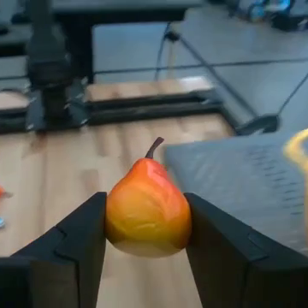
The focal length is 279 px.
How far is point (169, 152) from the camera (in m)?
0.305
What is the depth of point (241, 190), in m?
0.267
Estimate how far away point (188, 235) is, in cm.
9.3
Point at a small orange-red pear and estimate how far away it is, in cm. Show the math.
Location: (146, 210)
Edges: (128, 171), (162, 256)
Size in pixels = sqrt((162 - 128)^2 + (256 - 171)^2) = 92 px
Physical size: about 3.1 cm
Depth = focal length * physical size / size in pixels = 279 * 3.1 / 92 = 9.4 cm
